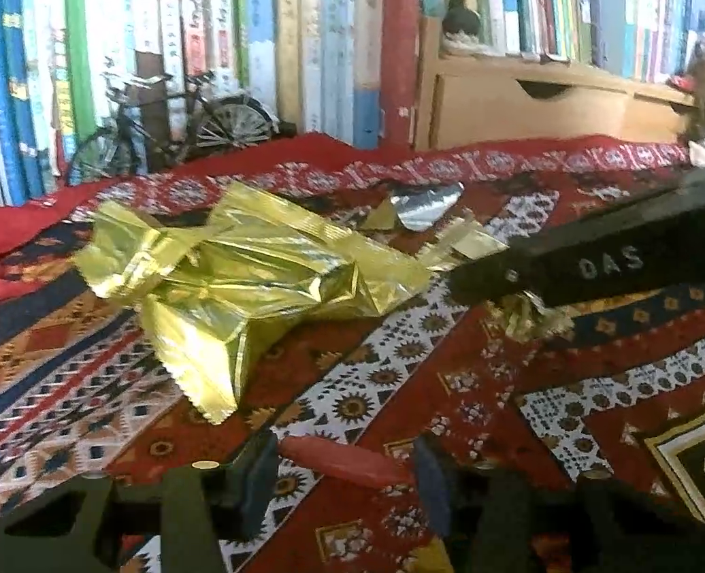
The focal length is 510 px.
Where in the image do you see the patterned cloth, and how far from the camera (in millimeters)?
(557, 436), 193 millimeters

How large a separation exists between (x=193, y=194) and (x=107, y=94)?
10.7 centimetres

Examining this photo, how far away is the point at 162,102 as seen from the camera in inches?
14.16

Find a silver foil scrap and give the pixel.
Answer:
(428, 205)

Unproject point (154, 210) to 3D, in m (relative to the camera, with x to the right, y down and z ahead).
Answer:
(-0.138, -0.055, 0.336)

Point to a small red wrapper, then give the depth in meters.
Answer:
(346, 461), 0.172 meters

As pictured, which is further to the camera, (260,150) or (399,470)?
(260,150)

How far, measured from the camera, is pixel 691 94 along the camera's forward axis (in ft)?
1.624

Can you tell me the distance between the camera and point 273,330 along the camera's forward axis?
0.711ft

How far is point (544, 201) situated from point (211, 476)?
1.152 feet

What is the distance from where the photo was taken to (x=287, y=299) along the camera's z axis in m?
0.218

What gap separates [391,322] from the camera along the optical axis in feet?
0.817

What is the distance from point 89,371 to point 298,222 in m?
0.141

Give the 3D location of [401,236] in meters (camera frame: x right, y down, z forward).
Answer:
(0.030, -0.032, 0.319)

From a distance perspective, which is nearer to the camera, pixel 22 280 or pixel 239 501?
pixel 239 501

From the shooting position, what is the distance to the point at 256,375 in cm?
21.5

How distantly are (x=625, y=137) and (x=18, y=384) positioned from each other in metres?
0.588

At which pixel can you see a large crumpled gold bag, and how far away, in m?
[244, 280], 0.213 m

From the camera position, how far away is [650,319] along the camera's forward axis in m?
0.264

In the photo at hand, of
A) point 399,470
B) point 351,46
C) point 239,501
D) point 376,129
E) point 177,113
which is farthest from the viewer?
point 376,129

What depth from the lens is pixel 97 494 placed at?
7.9cm
